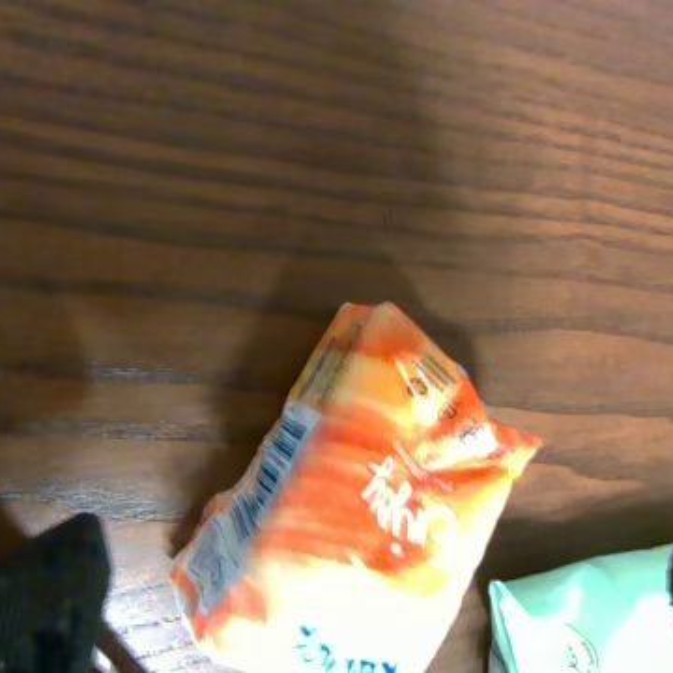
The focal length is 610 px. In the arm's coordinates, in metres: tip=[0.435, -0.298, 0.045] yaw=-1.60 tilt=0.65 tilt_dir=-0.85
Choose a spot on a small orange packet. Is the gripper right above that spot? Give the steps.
Small orange packet: at (326, 563)
Spot straight below the gripper: (330, 517)
Gap right in the image ≈ -0.001 m
Gap up in the image ≈ -0.009 m
Image right, in the arm's axes = (cos(yaw), sin(yaw)) = (cos(-1.60), sin(-1.60)) = (-0.029, -1.000)
Image up, in the arm's axes = (-sin(yaw), cos(yaw)) = (1.000, -0.029)
Move = gap right * image right + gap up * image up = -0.001 * (-0.029, -1.000) + (-0.009) * (1.000, -0.029) = (-0.009, 0.001) m
New position = tip + move = (0.435, -0.298) + (-0.009, 0.001) = (0.426, -0.297) m
Length of the move = sqrt((-0.009)^2 + 0.001^2) = 0.009 m
Lined up (within 0.02 m)? 0.009 < 0.02, so yes
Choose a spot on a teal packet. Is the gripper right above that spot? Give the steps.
Teal packet: at (582, 617)
Spot straight below the gripper: (330, 517)
Gap right in the image ≈ 0.075 m
Gap up in the image ≈ -0.040 m
Image right, in the arm's axes = (cos(yaw), sin(yaw)) = (cos(-1.60), sin(-1.60)) = (-0.029, -1.000)
Image up, in the arm's axes = (-sin(yaw), cos(yaw)) = (1.000, -0.029)
Move = gap right * image right + gap up * image up = 0.075 * (-0.029, -1.000) + (-0.040) * (1.000, -0.029) = (-0.042, -0.074) m
New position = tip + move = (0.435, -0.298) + (-0.042, -0.074) = (0.393, -0.372) m
Length of the move = sqrt((-0.042)^2 + (-0.074)^2) = 0.085 m
Lined up (within 0.02 m)? 0.085 >= 0.02, so no
